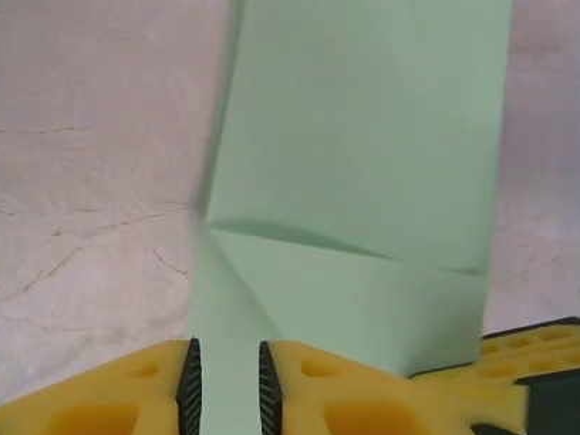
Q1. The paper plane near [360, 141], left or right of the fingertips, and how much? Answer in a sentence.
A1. My estimate is 4.7 cm right.

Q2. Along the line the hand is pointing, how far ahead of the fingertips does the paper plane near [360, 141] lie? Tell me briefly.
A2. Approximately 11.0 cm.

